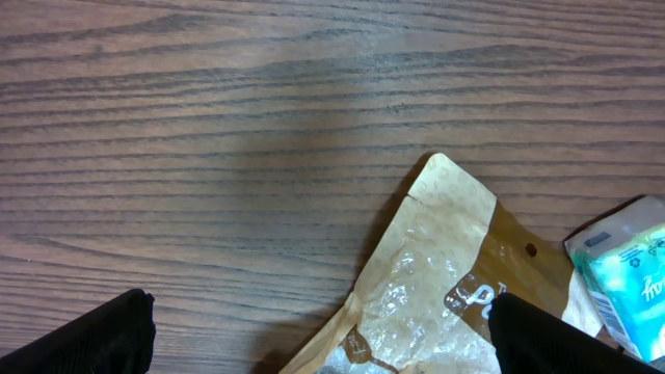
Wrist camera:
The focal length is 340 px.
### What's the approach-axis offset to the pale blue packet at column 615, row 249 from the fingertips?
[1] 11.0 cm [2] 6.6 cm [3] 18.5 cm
[2] 6.6 cm

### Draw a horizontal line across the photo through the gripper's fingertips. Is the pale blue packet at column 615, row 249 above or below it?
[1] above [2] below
[1] above

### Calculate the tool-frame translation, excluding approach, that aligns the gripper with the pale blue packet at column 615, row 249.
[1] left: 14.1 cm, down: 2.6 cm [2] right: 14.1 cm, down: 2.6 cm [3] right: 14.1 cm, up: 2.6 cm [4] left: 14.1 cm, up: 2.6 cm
[2] right: 14.1 cm, down: 2.6 cm

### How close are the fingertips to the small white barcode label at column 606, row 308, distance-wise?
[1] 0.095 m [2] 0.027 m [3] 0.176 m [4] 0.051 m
[3] 0.176 m

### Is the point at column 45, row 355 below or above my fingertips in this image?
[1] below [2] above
[1] below

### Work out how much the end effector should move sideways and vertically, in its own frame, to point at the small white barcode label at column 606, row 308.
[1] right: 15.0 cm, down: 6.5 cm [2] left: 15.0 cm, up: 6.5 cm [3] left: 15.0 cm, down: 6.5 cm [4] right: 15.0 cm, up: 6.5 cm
[1] right: 15.0 cm, down: 6.5 cm

